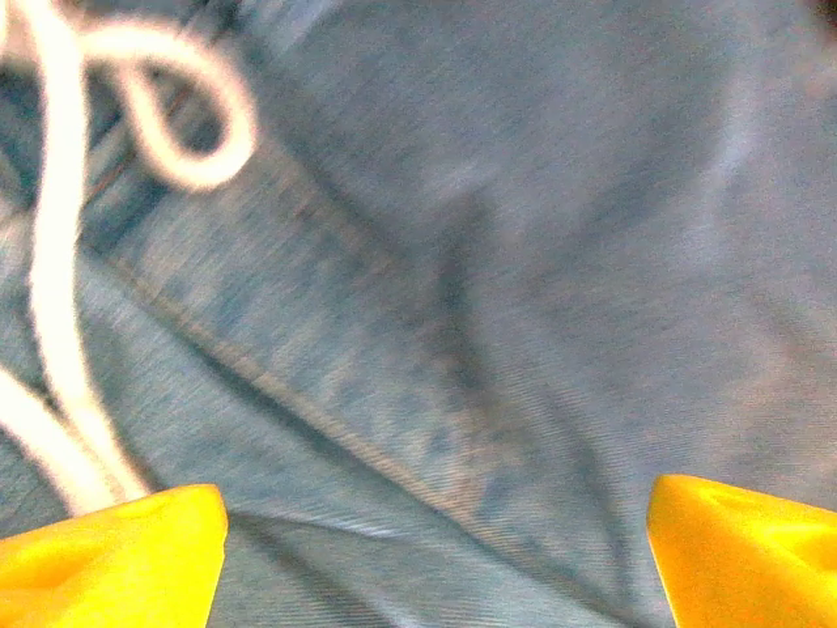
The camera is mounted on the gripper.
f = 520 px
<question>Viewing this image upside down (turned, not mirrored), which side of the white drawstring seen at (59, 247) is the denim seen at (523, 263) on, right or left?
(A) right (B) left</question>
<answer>B</answer>
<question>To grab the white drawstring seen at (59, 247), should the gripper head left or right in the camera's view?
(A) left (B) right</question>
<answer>A</answer>
